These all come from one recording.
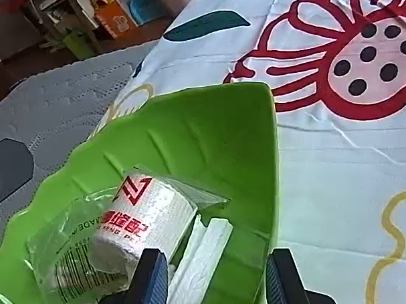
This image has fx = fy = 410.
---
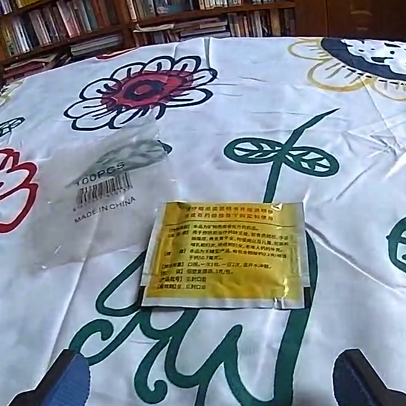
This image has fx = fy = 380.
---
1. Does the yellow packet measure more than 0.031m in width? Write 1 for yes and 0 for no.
1
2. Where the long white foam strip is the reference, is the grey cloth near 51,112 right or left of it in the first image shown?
Left.
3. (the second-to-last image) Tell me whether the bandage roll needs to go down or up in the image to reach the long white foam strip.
Down.
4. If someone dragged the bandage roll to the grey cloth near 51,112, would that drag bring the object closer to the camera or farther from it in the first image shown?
Farther.
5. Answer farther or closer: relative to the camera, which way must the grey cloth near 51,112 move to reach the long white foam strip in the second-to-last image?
Closer.
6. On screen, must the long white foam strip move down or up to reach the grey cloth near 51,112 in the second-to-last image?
Up.
